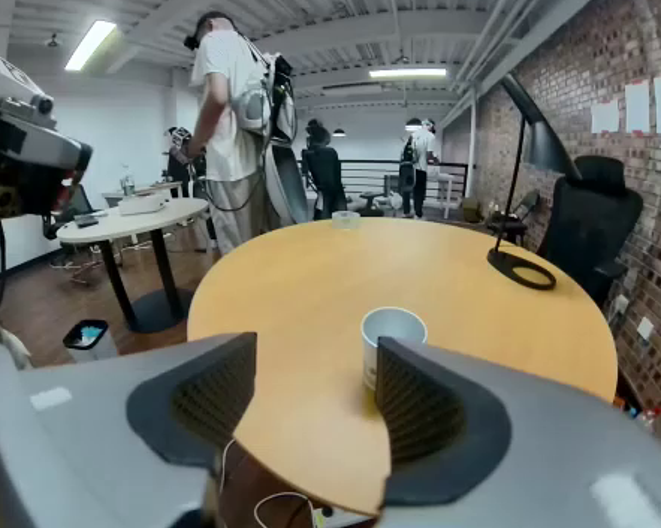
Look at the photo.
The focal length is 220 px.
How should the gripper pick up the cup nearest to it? Gently by its sides, keeping it upright
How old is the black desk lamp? Can't tell from the photo
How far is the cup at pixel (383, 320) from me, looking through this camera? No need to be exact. Roughly 0.25 metres.
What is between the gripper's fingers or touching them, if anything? Nothing clearly held; a cup is near the right finger
